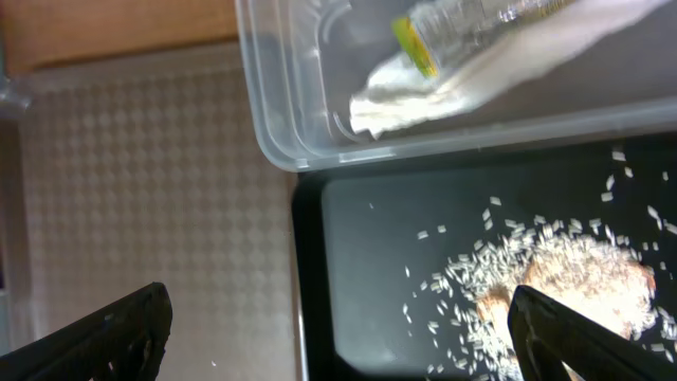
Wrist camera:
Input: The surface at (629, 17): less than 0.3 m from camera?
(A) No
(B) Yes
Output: B
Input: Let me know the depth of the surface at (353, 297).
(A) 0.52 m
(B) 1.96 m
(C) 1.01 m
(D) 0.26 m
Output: D
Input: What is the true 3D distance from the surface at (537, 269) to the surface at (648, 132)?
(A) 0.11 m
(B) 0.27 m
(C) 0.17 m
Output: A
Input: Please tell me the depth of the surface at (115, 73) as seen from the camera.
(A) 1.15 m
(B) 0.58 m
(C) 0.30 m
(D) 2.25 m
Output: C
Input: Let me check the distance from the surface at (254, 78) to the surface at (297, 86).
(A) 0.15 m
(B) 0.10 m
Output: B
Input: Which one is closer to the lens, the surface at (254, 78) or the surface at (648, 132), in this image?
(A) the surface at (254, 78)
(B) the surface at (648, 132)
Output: A
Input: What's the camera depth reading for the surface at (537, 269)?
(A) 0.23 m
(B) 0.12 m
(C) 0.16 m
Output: A
